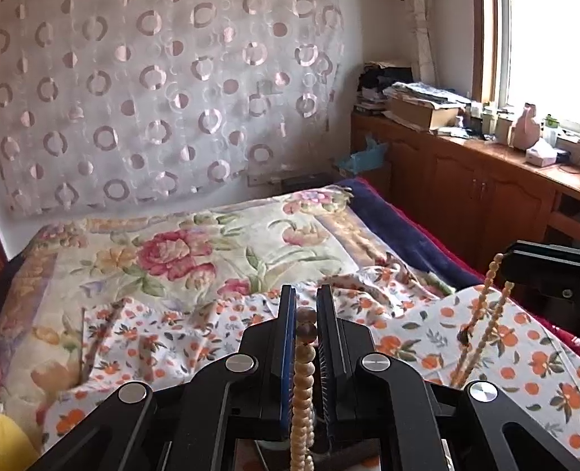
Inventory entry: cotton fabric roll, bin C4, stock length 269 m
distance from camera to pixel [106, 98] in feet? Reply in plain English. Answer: It's 5.4 ft away.
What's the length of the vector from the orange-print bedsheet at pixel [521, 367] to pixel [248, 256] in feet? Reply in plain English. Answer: Just about 2.9 ft.
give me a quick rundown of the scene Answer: It's an indoor room with a bed covered in flower-patterned fabric, next to a wall with a ring-patterned covering. A wooden unit on the right holds a pile of papers and small items near a window. Black gripper parts with beige beaded strips are in the foreground.
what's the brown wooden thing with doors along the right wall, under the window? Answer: A wooden cabinet
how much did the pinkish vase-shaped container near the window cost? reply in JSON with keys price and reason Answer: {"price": null, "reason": "can't tell the cost from a photo"}
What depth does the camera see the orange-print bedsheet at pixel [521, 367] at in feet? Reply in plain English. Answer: I'd say 1.2 ft.
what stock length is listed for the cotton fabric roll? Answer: The listed stock length is 269 m.
